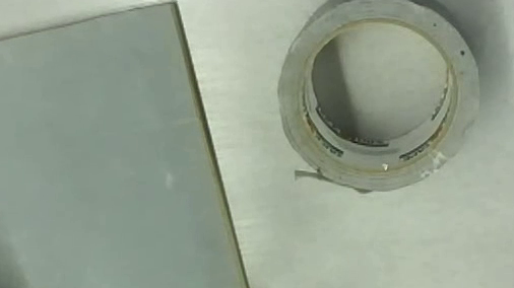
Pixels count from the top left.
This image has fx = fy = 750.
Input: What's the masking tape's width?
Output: 99 mm.
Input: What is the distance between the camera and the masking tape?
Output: 396 mm.
